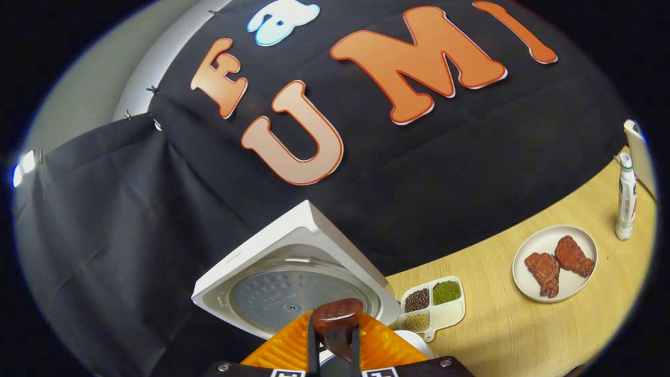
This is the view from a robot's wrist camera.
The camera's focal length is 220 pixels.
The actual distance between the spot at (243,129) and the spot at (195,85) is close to 37.0 cm.
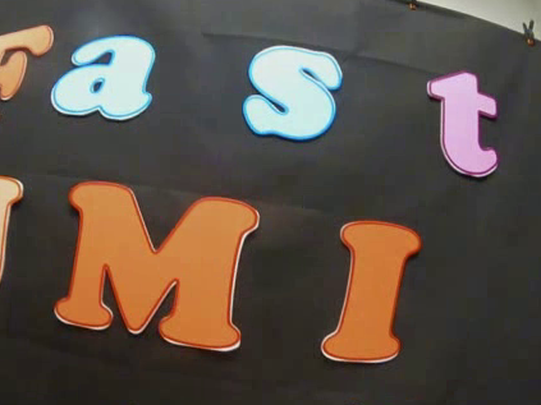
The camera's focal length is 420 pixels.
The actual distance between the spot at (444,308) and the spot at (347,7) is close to 84.4 cm.
